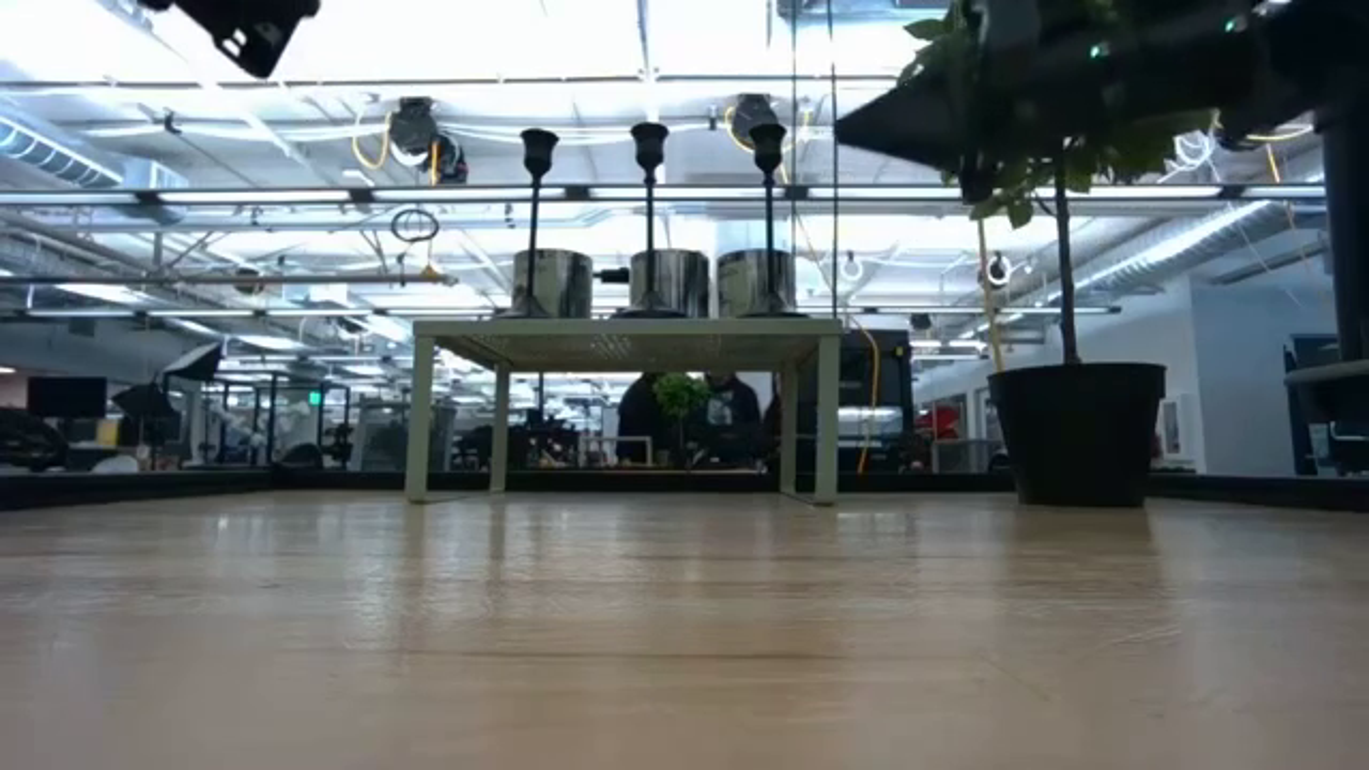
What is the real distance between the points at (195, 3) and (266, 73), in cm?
7.8
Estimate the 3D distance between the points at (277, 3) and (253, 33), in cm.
10.6
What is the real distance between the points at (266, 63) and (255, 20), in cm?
2.5
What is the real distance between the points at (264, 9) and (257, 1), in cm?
0.7
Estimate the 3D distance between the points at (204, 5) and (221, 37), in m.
0.05
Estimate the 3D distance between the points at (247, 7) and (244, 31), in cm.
8.8
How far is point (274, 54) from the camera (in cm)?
45.3
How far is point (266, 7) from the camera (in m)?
0.37
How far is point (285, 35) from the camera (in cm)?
45.3
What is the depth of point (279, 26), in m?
0.45
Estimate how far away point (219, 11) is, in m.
0.38
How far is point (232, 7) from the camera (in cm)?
37.3
